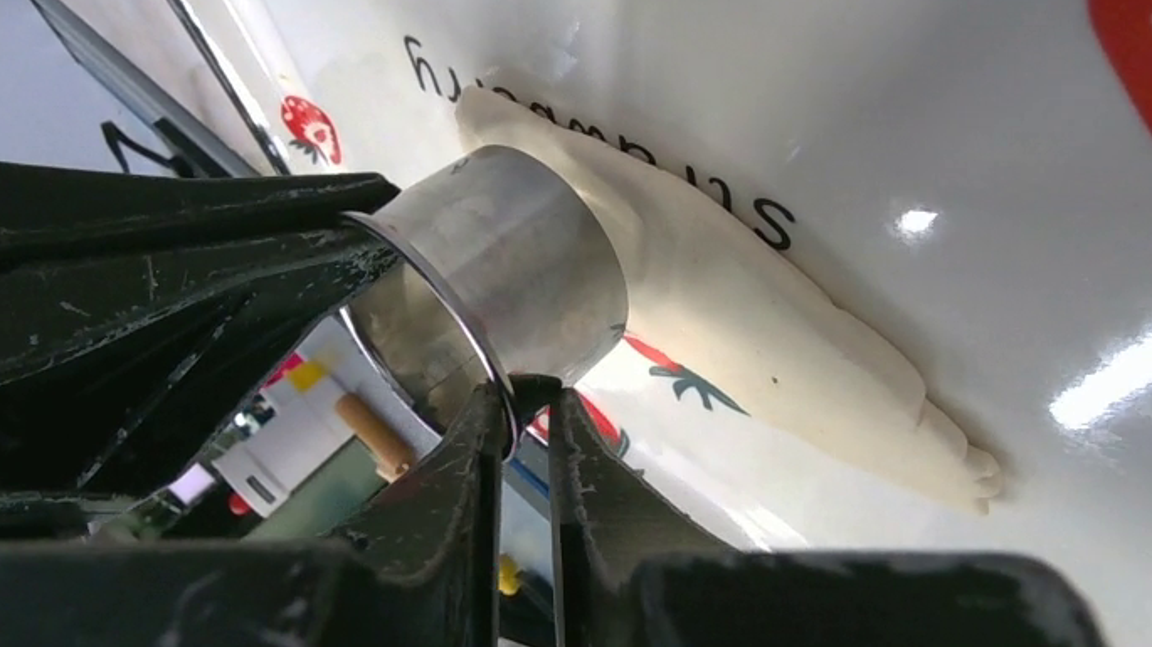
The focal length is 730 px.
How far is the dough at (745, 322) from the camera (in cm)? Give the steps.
Physical span ≈ 13.1 cm
Edges: (458, 107), (987, 503)
Span in pixels = √((987 - 458)² + (503 - 107)²) = 661 px
Depth = focal length · physical span / span in pixels = 730 · 13.1 / 661 = 14.5 cm
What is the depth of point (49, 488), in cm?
12.6
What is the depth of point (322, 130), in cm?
27.1
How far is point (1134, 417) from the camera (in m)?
0.10
